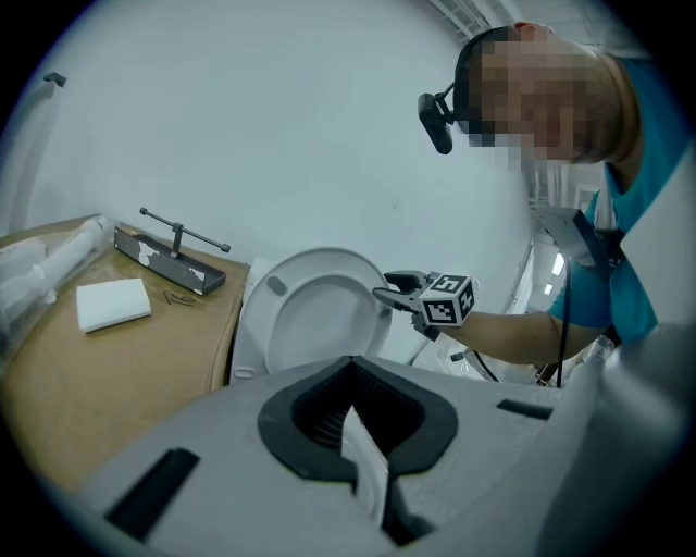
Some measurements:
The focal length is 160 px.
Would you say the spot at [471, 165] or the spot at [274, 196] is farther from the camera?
The spot at [471, 165], by depth.
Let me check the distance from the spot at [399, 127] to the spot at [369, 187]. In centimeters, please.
approx 29.6 centimeters
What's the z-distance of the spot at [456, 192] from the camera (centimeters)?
Approximately 72.3 centimeters.
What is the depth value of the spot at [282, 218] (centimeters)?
I'd estimate 45.5 centimeters.
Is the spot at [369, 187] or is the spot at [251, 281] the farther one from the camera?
The spot at [369, 187] lies farther out.
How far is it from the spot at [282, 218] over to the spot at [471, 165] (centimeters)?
~105.6 centimeters
